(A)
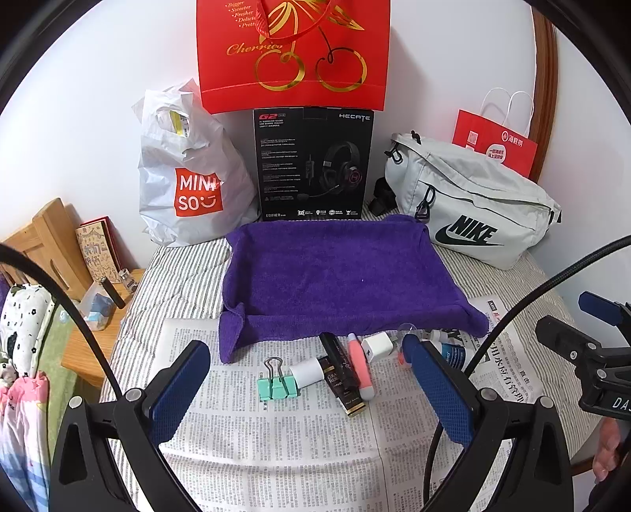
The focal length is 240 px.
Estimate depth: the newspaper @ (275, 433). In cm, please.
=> 21.4 cm.
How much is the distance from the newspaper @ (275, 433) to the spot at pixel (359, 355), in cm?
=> 13.3 cm.
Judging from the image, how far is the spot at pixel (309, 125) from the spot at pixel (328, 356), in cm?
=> 36.3 cm.
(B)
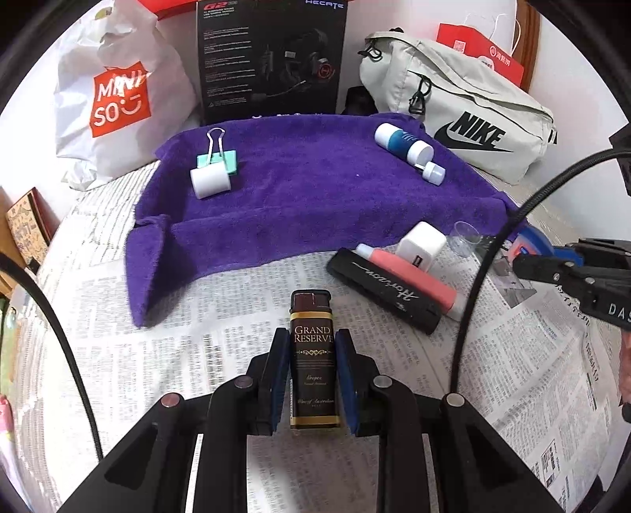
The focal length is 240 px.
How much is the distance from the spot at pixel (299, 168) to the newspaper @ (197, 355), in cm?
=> 20.1 cm.
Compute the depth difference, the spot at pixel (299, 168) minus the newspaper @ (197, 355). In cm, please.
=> 11.4 cm.
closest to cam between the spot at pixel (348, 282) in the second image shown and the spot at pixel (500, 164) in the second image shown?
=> The spot at pixel (348, 282) in the second image shown.
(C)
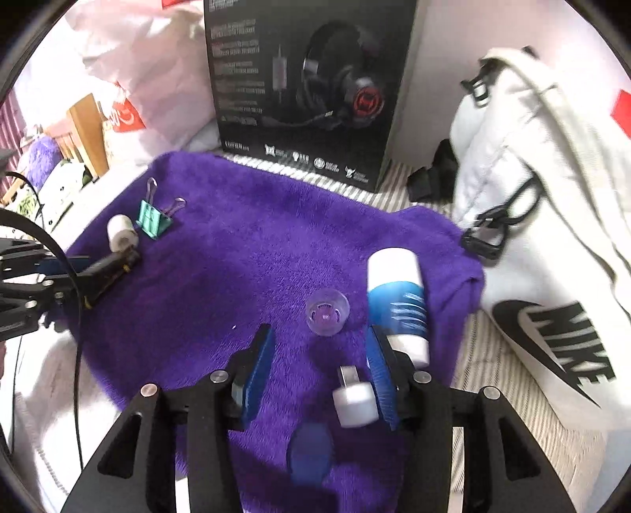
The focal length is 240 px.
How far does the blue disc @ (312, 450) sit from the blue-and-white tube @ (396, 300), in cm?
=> 9.3 cm.
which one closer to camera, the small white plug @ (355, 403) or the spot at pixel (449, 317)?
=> The small white plug @ (355, 403).
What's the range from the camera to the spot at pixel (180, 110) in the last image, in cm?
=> 20.8 cm.
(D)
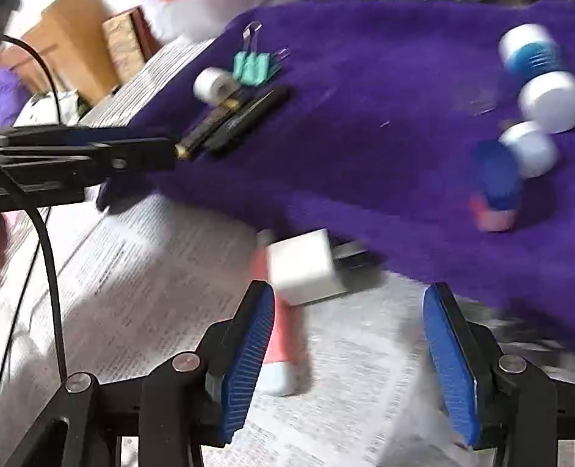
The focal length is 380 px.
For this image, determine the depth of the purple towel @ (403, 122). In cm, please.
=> 22.1 cm.
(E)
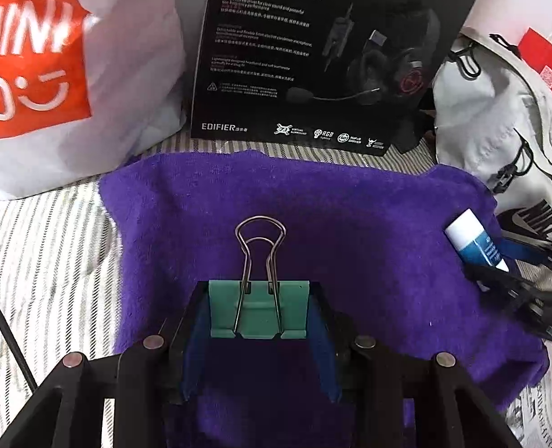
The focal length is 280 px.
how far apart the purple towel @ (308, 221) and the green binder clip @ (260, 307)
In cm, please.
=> 10.0 cm.
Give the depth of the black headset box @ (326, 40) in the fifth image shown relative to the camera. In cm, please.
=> 16.9 cm.
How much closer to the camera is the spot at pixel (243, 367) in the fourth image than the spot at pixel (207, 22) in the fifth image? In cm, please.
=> 5.4 cm.
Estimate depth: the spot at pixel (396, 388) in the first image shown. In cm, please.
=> 25.2 cm.
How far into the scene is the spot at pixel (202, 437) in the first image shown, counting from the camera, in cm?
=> 20.1 cm.
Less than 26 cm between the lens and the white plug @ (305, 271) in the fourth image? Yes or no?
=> Yes.
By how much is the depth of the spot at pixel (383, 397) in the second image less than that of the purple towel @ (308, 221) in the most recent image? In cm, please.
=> 13.0 cm.
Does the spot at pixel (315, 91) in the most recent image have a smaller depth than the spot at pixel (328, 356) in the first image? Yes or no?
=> Yes.
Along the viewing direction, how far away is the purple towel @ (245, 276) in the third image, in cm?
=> 17.7 cm.
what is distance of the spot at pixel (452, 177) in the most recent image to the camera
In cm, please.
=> 25.0 cm.
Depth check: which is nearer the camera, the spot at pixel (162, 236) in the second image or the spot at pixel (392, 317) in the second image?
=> The spot at pixel (162, 236) in the second image.
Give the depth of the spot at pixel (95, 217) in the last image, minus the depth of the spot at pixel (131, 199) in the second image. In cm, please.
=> -4.8 cm.
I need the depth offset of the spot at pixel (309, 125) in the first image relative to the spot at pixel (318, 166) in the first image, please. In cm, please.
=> -5.8 cm.
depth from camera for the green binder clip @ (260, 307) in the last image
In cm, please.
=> 10.8 cm.
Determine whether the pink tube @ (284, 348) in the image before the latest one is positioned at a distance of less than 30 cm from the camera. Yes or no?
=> Yes.
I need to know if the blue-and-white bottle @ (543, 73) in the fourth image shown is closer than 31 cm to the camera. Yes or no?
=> Yes.
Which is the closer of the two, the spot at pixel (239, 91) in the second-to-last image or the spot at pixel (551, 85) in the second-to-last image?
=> The spot at pixel (551, 85) in the second-to-last image.
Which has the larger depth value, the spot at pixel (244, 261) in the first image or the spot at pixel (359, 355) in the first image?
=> The spot at pixel (244, 261) in the first image.
